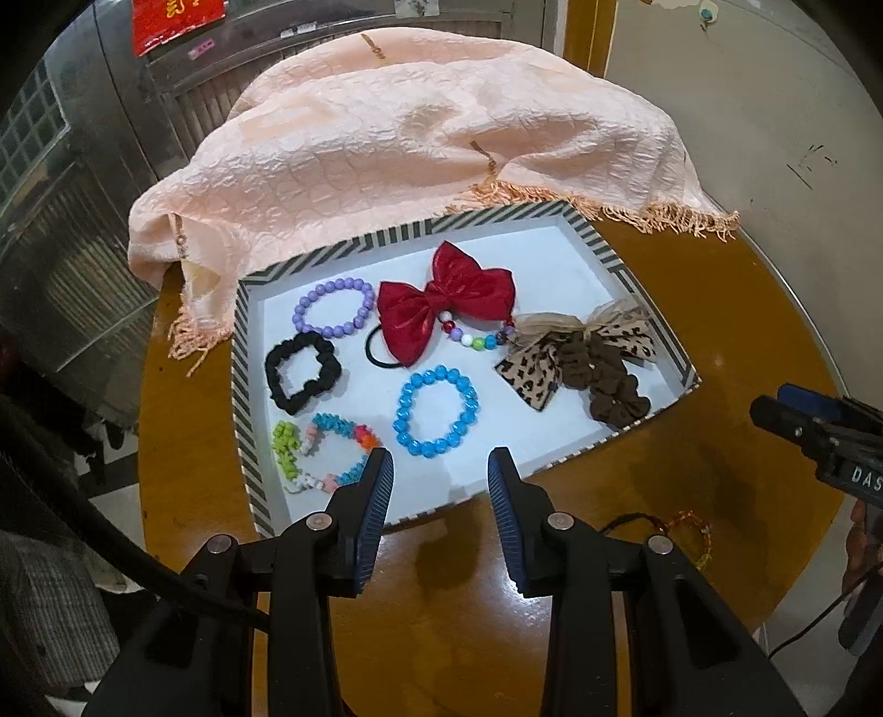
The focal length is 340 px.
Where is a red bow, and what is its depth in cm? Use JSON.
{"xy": [461, 287], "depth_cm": 25.6}
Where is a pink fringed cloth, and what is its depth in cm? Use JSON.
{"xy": [372, 130], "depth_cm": 26.1}
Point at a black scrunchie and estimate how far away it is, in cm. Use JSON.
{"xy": [290, 347], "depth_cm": 24.9}
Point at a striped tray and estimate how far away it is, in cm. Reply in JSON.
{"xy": [578, 272], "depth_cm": 29.8}
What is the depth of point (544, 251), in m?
0.31
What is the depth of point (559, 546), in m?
0.07
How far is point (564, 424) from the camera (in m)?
0.23
